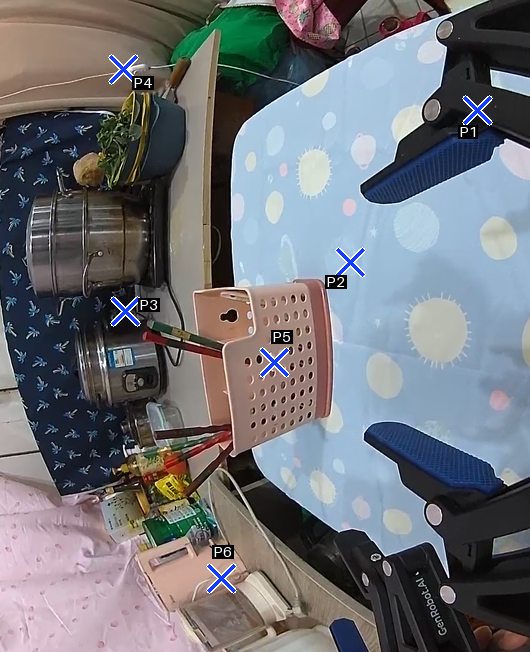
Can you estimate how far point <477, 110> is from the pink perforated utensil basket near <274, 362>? roughly 31.6 cm
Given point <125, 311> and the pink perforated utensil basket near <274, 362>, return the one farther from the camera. Point <125, 311> is the farther one.
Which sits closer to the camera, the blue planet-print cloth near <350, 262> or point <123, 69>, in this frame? The blue planet-print cloth near <350, 262>, it seems.
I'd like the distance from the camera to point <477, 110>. Estimated at 4.4 cm.
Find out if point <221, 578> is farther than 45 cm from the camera yep
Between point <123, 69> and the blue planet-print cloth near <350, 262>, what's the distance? Close to 104.5 cm.
